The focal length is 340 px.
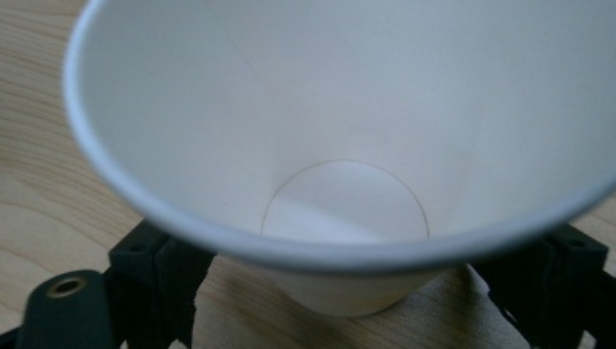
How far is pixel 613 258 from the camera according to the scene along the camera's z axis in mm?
99

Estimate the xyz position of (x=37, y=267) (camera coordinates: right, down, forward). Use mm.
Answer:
(-93, 32, 115)

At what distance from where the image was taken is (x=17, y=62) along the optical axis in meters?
0.180

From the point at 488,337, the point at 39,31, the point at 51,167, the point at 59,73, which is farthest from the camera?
the point at 39,31

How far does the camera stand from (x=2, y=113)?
15.9 centimetres

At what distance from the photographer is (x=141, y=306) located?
0.062 meters

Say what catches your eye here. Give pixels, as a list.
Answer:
- cup (346,145)

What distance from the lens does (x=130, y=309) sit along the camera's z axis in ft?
0.202

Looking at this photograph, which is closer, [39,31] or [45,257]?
[45,257]

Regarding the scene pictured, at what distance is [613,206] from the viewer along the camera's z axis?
0.108 m

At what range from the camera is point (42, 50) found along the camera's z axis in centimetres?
18.4

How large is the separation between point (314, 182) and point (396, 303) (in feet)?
0.140

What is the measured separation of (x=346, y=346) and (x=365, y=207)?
3.9 cm

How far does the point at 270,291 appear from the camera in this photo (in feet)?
0.338

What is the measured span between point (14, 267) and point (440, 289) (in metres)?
0.142

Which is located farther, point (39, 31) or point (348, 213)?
point (39, 31)

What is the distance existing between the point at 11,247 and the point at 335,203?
4.64 inches

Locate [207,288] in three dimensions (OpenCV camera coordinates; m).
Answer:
(-0.032, 0.036, 0.106)
